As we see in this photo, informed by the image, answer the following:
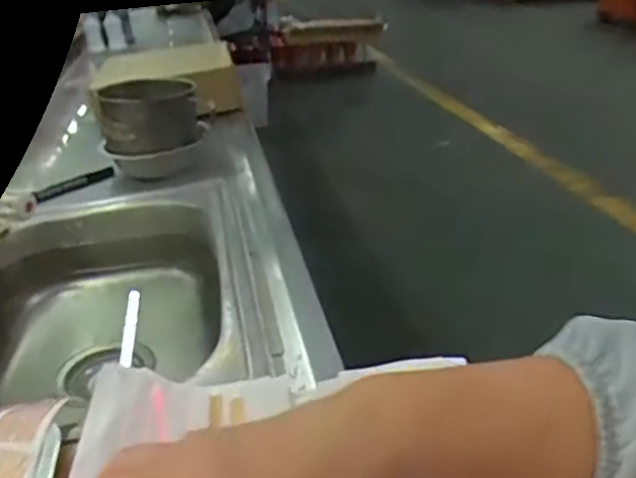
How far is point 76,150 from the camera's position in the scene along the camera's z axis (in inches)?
36.58

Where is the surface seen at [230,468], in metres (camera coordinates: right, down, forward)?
(-0.036, 0.093, 0.263)

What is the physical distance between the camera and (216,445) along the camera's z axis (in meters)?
0.27

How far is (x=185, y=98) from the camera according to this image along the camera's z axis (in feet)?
3.06

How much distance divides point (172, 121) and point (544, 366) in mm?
734

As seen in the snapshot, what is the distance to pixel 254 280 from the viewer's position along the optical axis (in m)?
0.64

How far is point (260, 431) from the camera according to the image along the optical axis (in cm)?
27.7

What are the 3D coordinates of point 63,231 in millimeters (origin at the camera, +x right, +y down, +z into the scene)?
(-325, -10, 823)

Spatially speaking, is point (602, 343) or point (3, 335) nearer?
point (602, 343)

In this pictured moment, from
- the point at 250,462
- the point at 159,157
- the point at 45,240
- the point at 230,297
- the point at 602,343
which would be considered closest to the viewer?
the point at 250,462

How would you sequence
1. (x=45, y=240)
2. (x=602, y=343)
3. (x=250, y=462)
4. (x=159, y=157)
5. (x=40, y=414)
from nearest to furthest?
(x=250, y=462)
(x=602, y=343)
(x=40, y=414)
(x=45, y=240)
(x=159, y=157)

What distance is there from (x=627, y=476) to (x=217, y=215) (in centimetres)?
58.3

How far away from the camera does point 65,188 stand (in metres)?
0.95

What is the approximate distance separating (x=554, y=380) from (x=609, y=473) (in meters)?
0.04

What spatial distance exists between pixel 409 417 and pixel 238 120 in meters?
0.91

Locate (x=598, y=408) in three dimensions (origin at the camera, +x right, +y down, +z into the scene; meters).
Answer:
(0.122, 0.074, 0.282)

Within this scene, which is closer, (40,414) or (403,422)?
(403,422)

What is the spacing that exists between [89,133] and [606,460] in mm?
819

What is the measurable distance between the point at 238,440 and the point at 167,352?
1.647 ft

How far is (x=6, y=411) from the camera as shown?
18.36 inches

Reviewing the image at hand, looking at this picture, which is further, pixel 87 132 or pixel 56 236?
pixel 87 132

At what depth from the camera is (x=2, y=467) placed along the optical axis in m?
0.43

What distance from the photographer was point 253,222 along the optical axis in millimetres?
765
